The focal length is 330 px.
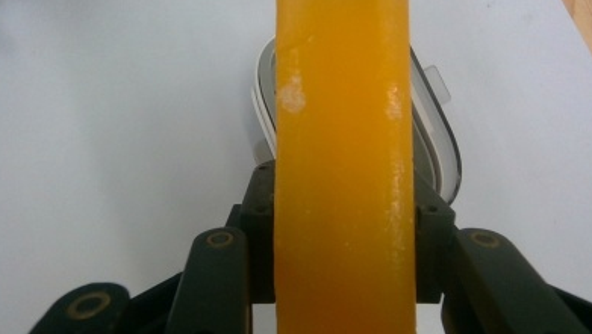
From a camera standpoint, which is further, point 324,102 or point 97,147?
point 97,147

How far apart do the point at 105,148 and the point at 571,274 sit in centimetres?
31.7

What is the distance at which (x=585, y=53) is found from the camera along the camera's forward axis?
0.768ft

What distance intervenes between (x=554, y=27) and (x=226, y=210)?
271 mm

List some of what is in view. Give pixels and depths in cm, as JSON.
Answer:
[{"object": "orange soap", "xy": [344, 159], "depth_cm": 6.9}]

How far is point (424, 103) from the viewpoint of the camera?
158 millimetres

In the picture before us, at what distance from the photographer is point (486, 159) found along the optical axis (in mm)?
220

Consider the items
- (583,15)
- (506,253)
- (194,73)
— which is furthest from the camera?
(583,15)

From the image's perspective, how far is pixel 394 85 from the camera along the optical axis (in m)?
0.07

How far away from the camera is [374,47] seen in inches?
2.73

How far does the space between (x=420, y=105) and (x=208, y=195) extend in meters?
0.14

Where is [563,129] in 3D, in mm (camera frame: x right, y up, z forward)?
(188, 27, 224)

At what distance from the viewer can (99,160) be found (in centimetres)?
21.8

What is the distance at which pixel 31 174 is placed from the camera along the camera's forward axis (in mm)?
216

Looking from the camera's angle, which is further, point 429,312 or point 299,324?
point 429,312

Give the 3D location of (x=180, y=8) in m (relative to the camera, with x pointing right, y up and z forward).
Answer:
(-0.082, 0.113, 0.235)

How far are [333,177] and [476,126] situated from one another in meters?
0.20

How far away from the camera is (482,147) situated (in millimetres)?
221
